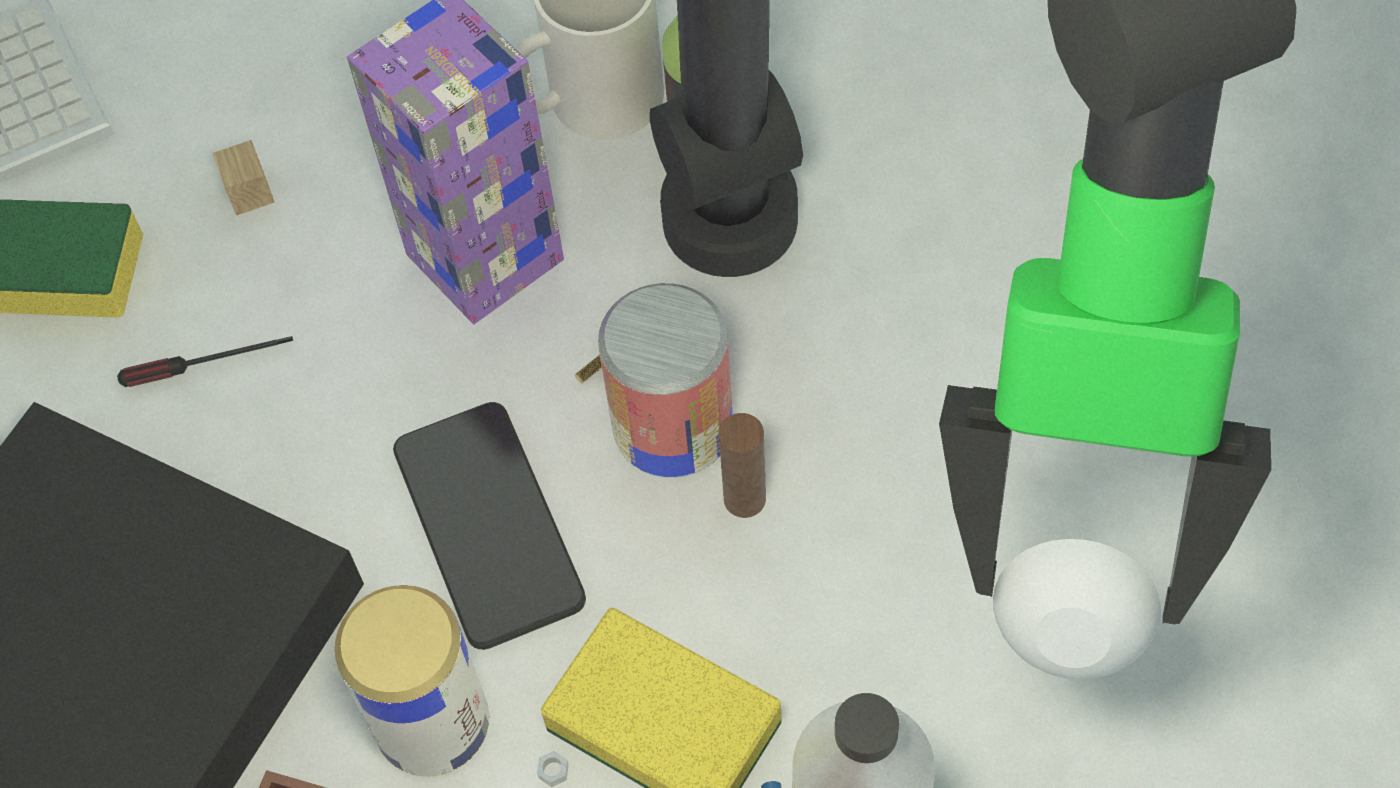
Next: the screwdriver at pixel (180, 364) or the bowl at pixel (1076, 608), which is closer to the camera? The bowl
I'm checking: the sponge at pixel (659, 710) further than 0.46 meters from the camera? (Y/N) Y
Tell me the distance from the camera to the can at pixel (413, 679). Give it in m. 1.06 meters
